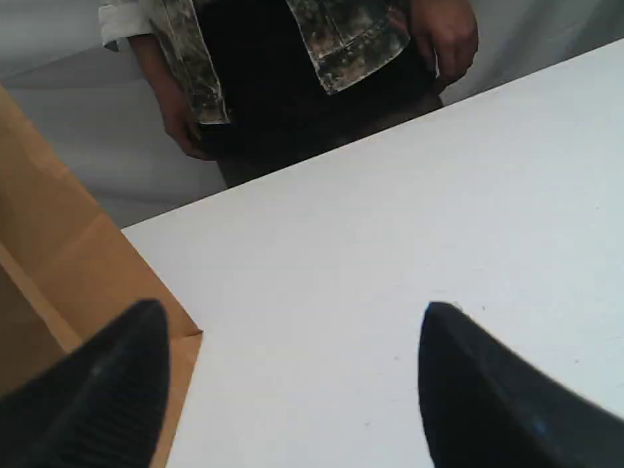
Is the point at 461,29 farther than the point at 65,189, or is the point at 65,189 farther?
the point at 461,29

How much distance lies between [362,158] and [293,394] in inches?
12.09

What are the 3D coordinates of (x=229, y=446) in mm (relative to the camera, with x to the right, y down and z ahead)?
(-53, 134, 389)

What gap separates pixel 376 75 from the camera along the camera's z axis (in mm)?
759

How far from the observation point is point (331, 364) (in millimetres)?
411

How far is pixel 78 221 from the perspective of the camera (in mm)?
398

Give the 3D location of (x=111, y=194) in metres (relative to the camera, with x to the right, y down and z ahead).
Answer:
(-0.406, -0.080, 1.207)

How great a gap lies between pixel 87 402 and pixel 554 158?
1.595ft

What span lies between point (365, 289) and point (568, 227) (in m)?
0.15

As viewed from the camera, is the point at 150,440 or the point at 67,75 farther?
the point at 67,75

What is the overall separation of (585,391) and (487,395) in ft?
0.88

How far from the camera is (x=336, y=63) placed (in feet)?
2.40

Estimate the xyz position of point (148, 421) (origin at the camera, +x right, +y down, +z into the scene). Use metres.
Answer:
(-0.029, 0.033, 0.108)

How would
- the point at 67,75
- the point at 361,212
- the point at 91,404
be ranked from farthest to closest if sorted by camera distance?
the point at 67,75, the point at 361,212, the point at 91,404

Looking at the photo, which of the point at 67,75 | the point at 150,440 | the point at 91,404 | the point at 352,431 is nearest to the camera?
the point at 91,404

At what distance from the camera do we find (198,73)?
0.78m

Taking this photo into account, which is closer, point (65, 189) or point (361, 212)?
point (65, 189)

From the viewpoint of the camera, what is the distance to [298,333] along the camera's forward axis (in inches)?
17.72

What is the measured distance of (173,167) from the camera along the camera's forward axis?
1150 millimetres

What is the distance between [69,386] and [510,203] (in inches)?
17.24

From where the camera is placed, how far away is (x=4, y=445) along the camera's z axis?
0.07m

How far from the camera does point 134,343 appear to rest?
98mm

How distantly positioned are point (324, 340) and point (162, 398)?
0.32 m
